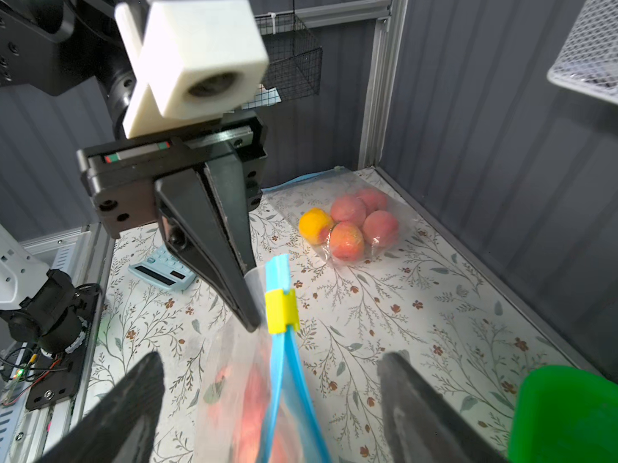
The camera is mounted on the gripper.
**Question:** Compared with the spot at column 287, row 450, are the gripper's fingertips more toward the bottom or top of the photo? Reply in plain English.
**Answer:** The gripper's fingertips are nearer the top of the photo than the spot at column 287, row 450.

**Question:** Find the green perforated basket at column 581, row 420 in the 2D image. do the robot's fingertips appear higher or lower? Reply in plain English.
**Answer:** The robot's fingertips are higher in the 2D image.

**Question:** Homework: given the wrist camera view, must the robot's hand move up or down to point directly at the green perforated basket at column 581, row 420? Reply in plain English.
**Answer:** Shift down.

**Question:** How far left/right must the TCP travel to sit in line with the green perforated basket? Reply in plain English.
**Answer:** It's 13.5 inches to the right.

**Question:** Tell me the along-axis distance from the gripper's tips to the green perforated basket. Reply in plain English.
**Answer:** Close to 4.9 inches.

